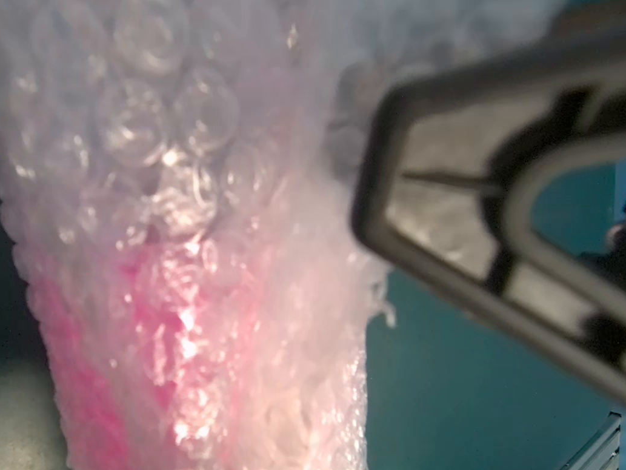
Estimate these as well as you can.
Q: Work out whether the point at (444, 432) or the point at (49, 383) is the more distant one. Reply in plain English.
A: For the point at (444, 432) versus the point at (49, 383), the deeper object is the point at (444, 432).
Q: At what distance from the camera does the point at (444, 430) appear? A rough figure will do. Reply in plain English.
A: The distance between the camera and the point at (444, 430) comes out to 31 centimetres.
Q: camera-to-point at (439, 429) minus camera-to-point at (29, 347)? A rough figure will do. Reply in plain English.
A: The additional distance from the camera to the point at (439, 429), beyond the point at (29, 347), is 19 centimetres.
Q: Estimate the distance that separates the point at (439, 429) and the point at (29, 347). A rough figure will do. Reply in plain English.
A: From the point at (439, 429) to the point at (29, 347) it is 28 centimetres.
Q: How far away does the point at (386, 393) sit from the point where this was shot? A rough figure will do. Reply in plain English.
A: The scene depth at the point at (386, 393) is 26 centimetres.
Q: So is the point at (29, 431) further from the camera than 30 centimetres, would you say? Yes or no?
A: No.
